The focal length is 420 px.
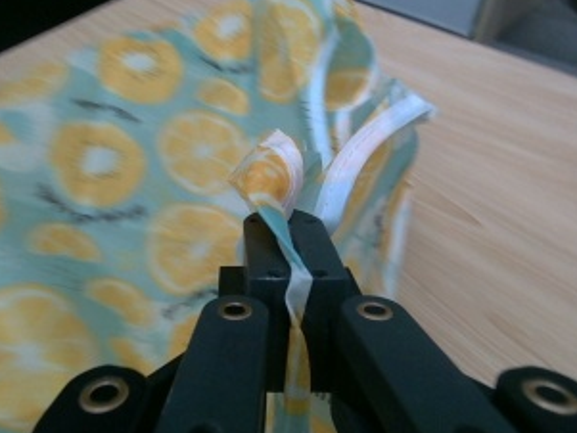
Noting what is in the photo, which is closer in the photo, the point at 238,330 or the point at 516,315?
the point at 238,330

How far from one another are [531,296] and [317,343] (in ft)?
0.70

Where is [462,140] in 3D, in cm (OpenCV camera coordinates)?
(12.9, -5.7, 32.7)

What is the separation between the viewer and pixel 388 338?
0.07 meters

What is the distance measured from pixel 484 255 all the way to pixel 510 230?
0.091ft

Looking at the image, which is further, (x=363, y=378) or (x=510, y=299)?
(x=510, y=299)

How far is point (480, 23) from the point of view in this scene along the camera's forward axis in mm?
1295

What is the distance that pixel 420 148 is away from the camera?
1.059 ft

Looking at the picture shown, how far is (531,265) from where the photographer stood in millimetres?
261

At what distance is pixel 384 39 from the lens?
41.6cm

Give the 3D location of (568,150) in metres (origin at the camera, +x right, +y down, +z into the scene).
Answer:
(0.197, -0.047, 0.318)

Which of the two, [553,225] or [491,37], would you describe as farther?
[491,37]

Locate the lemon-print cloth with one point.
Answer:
(75, 207)

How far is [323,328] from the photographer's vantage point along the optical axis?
0.08m

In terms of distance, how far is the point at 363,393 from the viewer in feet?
0.21

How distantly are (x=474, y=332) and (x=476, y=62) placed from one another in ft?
0.85

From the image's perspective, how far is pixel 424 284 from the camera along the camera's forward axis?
25.4 cm

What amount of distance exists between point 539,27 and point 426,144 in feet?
4.80
